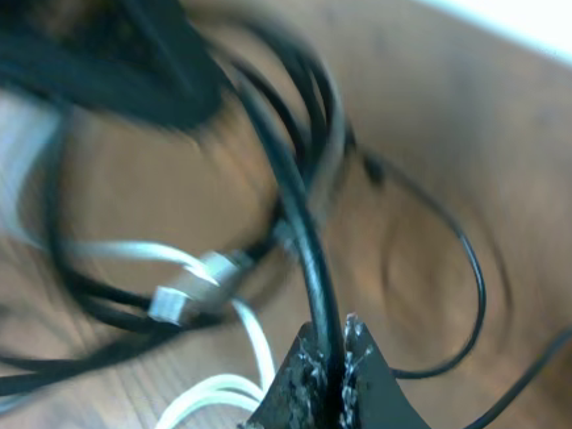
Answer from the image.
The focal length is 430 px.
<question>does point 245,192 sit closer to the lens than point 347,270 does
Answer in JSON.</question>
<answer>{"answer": false}</answer>
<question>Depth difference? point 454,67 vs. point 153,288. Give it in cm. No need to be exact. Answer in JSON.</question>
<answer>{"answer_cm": 9}</answer>
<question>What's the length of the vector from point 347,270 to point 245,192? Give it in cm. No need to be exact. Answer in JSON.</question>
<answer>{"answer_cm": 13}</answer>
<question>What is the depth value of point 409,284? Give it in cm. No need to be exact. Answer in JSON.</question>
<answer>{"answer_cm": 33}</answer>
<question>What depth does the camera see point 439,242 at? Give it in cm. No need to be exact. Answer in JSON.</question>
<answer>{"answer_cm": 35}</answer>
